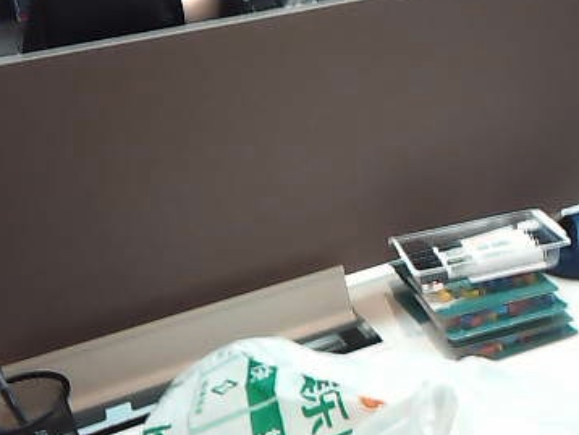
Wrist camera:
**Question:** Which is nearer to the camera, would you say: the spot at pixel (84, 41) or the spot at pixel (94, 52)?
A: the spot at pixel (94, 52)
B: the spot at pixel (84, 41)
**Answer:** A: the spot at pixel (94, 52)

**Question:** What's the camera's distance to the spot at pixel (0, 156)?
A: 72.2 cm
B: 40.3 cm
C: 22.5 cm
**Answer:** A: 72.2 cm

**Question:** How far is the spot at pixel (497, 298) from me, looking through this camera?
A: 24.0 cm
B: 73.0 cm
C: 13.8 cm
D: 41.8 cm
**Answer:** B: 73.0 cm

